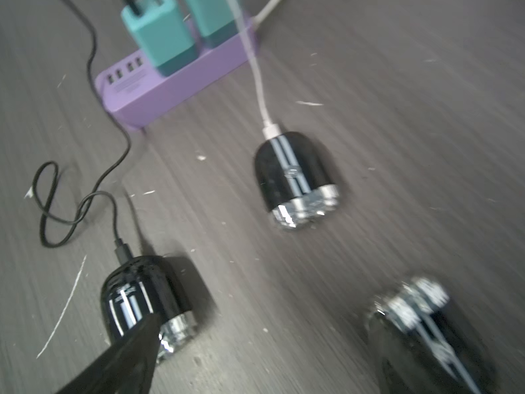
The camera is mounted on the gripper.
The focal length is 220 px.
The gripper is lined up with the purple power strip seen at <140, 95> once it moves 0.122 m left and 0.073 m up.
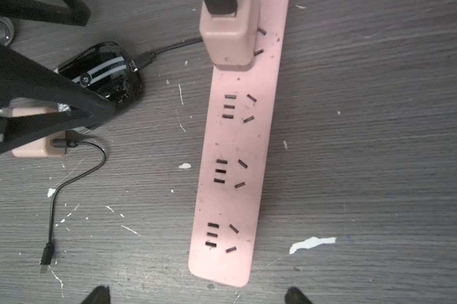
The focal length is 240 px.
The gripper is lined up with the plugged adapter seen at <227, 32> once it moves 0.010 m right and 0.091 m up.
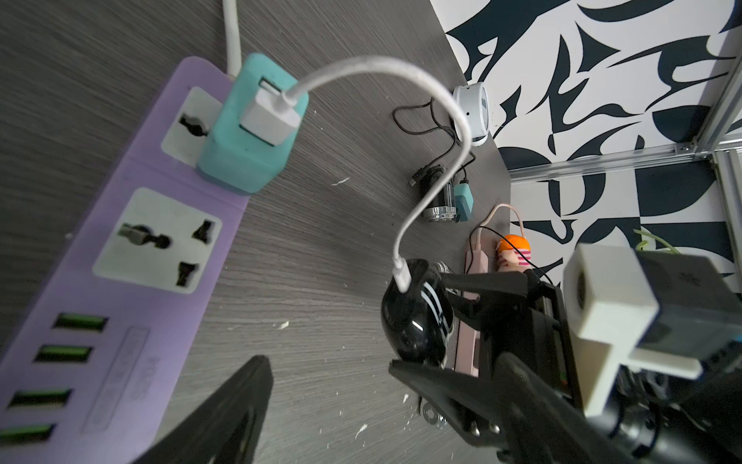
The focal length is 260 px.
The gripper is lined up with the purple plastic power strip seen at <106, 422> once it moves 0.096 m left and 0.012 m down.
